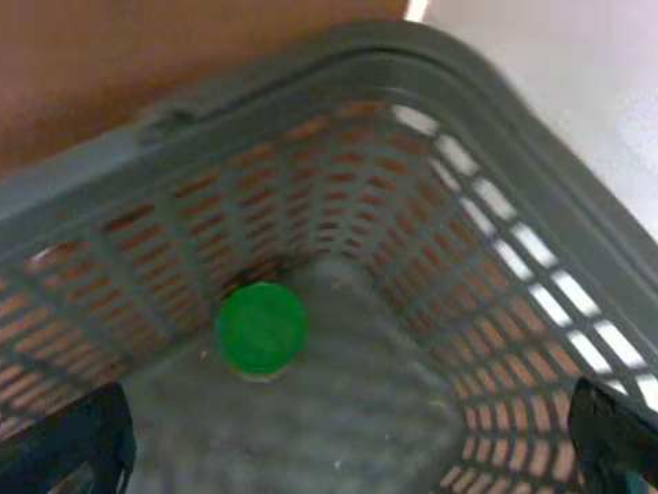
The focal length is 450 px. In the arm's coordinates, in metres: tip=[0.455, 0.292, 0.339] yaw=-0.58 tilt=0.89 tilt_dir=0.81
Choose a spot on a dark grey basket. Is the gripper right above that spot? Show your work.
Dark grey basket: at (362, 153)
Where the gripper would land: (273, 432)
Offset right in the picture: about 0.037 m
Offset up in the picture: about 0.169 m
Picture right, in the arm's axes = (cos(yaw), sin(yaw)) = (cos(-0.58), sin(-0.58)) = (0.836, -0.548)
Picture up, in the arm's axes = (-sin(yaw), cos(yaw)) = (0.548, 0.836)
Move = offset right * picture right + offset up * picture up = 0.037 * (0.836, -0.548) + 0.169 * (0.548, 0.836) = (0.124, 0.121) m
Goal = tip + move = (0.455, 0.292) + (0.124, 0.121) = (0.579, 0.413) m
Length of the move = sqrt(0.124^2 + 0.121^2) = 0.173 m
Lined up (within 0.02 m)? 0.173 >= 0.02, so no
